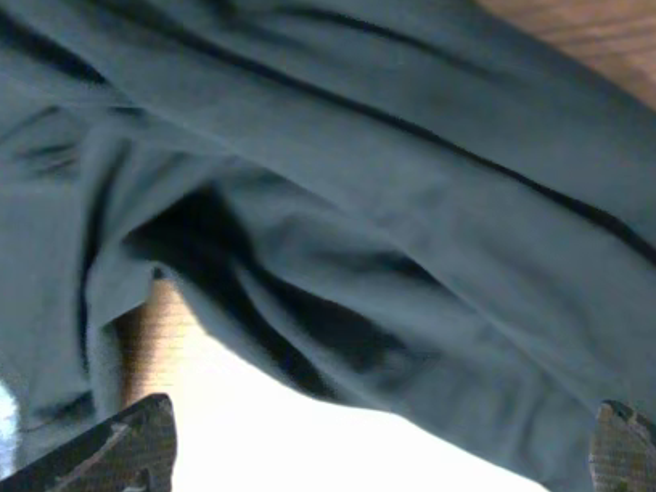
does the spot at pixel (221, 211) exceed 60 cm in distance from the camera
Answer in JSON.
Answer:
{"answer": false}
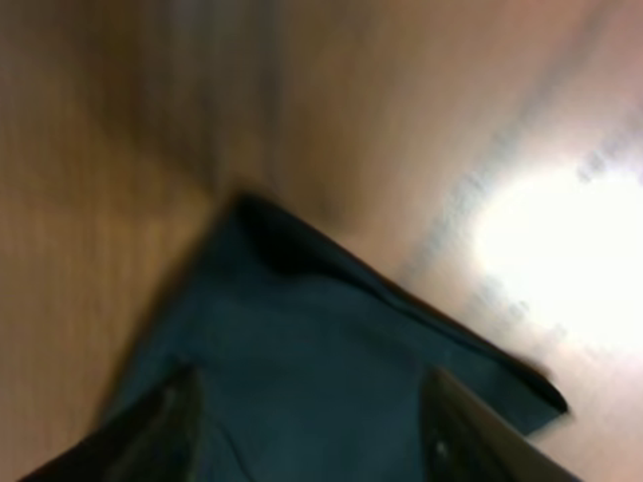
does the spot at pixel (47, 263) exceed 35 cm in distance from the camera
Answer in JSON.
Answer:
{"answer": false}
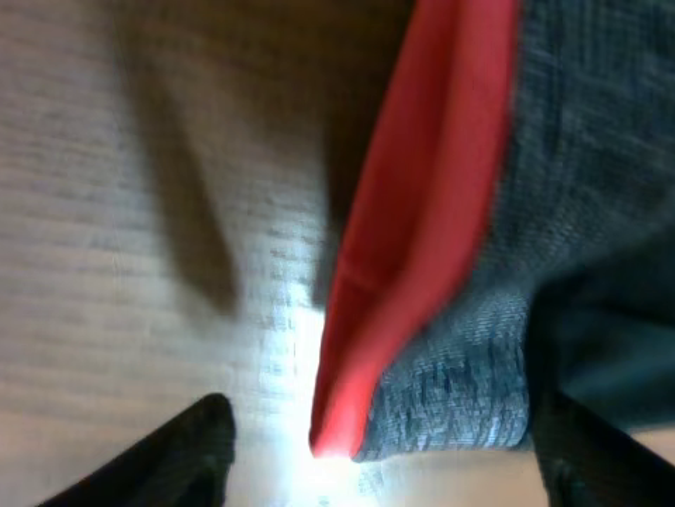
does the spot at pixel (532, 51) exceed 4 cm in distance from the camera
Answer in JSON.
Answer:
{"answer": true}
